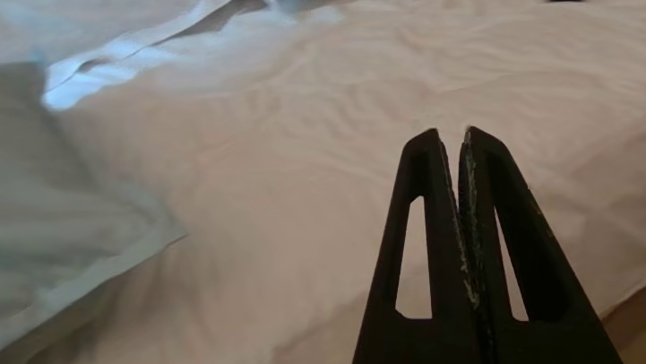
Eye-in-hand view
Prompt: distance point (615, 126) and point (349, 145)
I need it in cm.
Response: 29.0 cm

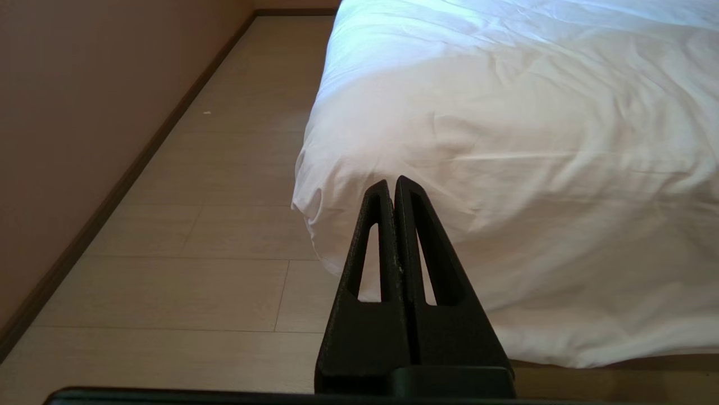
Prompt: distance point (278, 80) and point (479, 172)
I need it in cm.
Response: 145.4 cm

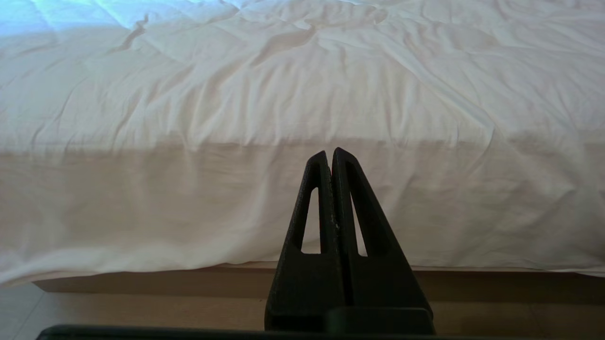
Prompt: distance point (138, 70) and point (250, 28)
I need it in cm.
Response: 19.9 cm

